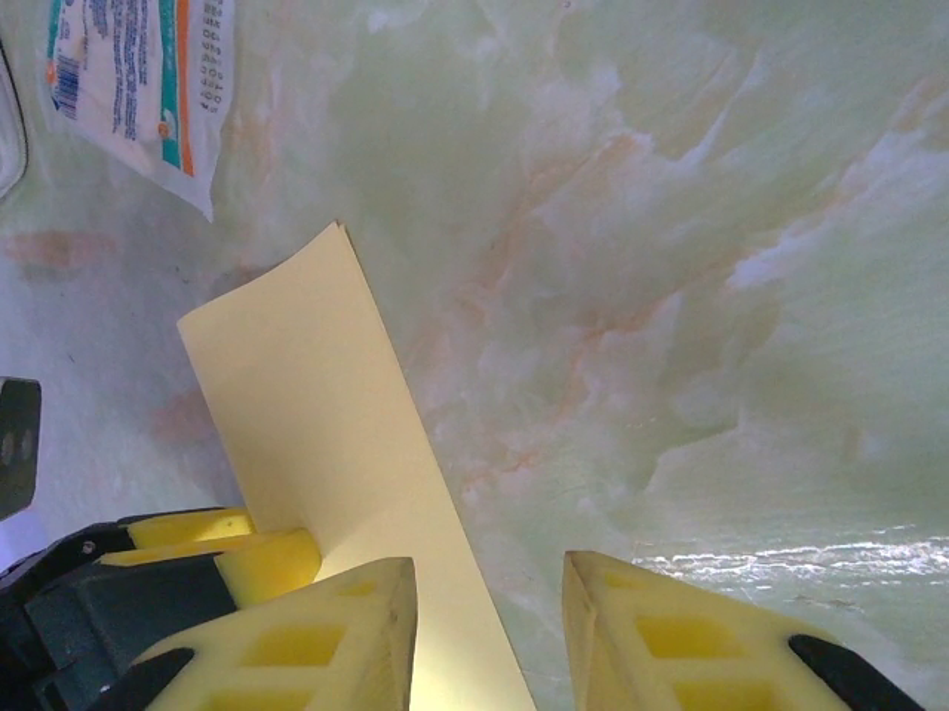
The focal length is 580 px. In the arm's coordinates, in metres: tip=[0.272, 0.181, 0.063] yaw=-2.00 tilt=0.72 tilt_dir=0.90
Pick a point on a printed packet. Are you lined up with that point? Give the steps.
Printed packet: pixel (137, 70)
Spot straight below the gripper: (633, 468)
Error right in the image: about -0.196 m
Error up in the image: about 0.108 m
Image right, in the arm's axes = (cos(yaw), sin(yaw)) = (cos(-2.00), sin(-2.00)) = (-0.416, -0.909)
Image up, in the arm's axes = (-sin(yaw), cos(yaw)) = (0.909, -0.416)
Move = error right * image right + error up * image up = -0.196 * (-0.416, -0.909) + 0.108 * (0.909, -0.416) = (0.180, 0.133) m
Goal = tip + move = (0.272, 0.181) + (0.180, 0.133) = (0.452, 0.314) m
Length of the move = sqrt(0.180^2 + 0.133^2) = 0.224 m
Lined up (within 0.02 m)? 0.224 >= 0.02, so no
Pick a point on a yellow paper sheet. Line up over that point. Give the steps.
Yellow paper sheet: pixel (291, 354)
Spot straight below the gripper: (633, 468)
Error right in the image: about -0.123 m
Error up in the image: about 0.009 m
Image right, in the arm's axes = (cos(yaw), sin(yaw)) = (cos(-2.00), sin(-2.00)) = (-0.416, -0.909)
Image up, in the arm's axes = (-sin(yaw), cos(yaw)) = (0.909, -0.416)
Move = error right * image right + error up * image up = -0.123 * (-0.416, -0.909) + 0.009 * (0.909, -0.416) = (0.059, 0.108) m
Goal = tip + move = (0.272, 0.181) + (0.059, 0.108) = (0.331, 0.289) m
Length of the move = sqrt(0.059^2 + 0.108^2) = 0.123 m
Lined up already (within 0.02 m)? 0.123 >= 0.02, so no
